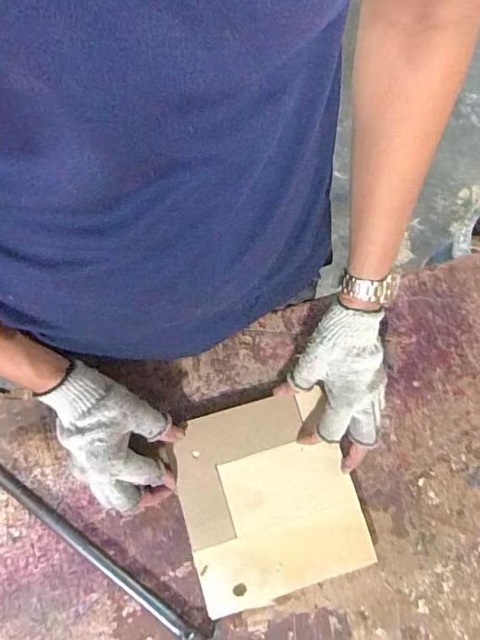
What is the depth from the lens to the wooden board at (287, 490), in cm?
51.5
